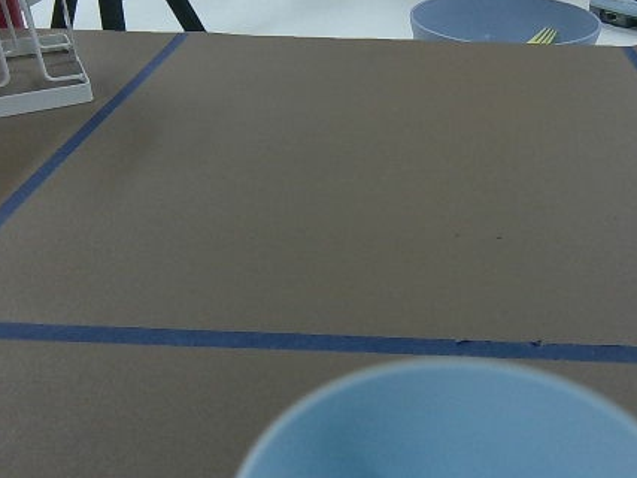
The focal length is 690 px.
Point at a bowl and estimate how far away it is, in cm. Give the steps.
Position in the image: (479, 15)
Opposite edges: (410, 15), (598, 20)
Apparent size = √((598 − 410)² + (20 − 15)²) = 188 px
Actual size ≈ 19.7 cm
Distance from the camera = focal length × actual size ÷ apparent size = 690 × 19.7 ÷ 188 = 72.3 cm
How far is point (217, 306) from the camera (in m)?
0.30
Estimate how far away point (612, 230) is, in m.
0.36
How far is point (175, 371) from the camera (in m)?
0.27
